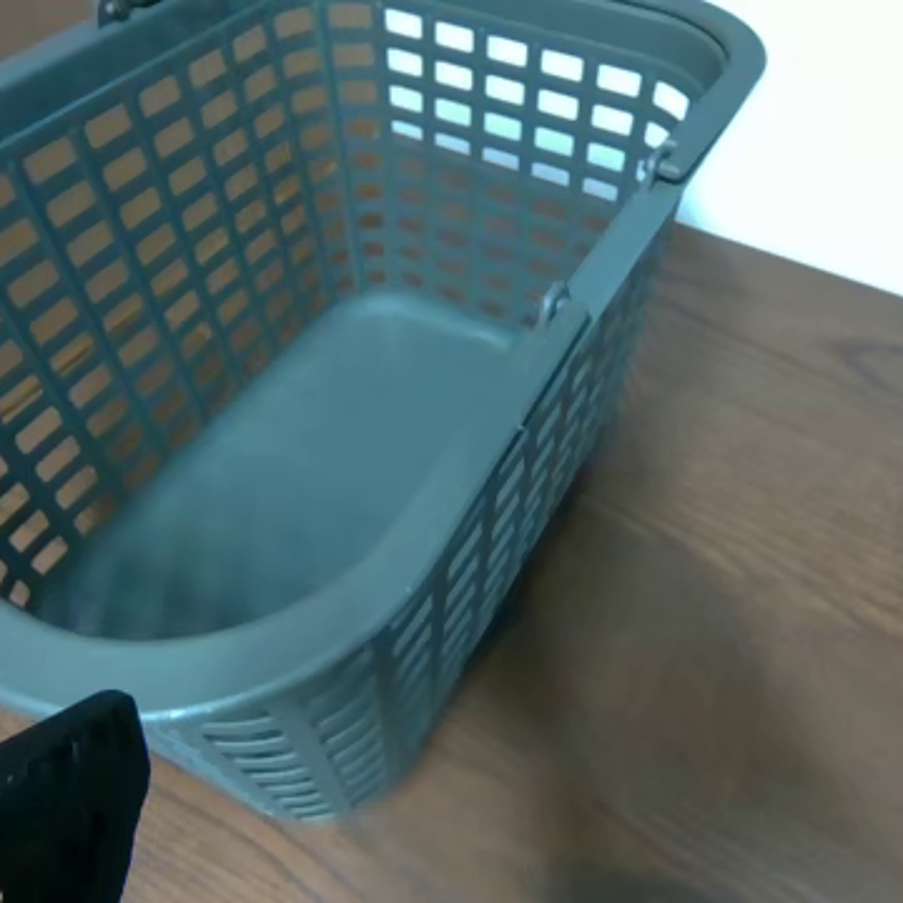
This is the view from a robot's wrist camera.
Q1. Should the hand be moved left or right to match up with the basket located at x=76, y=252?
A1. left

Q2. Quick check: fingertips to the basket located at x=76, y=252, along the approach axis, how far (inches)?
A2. 13.1 in

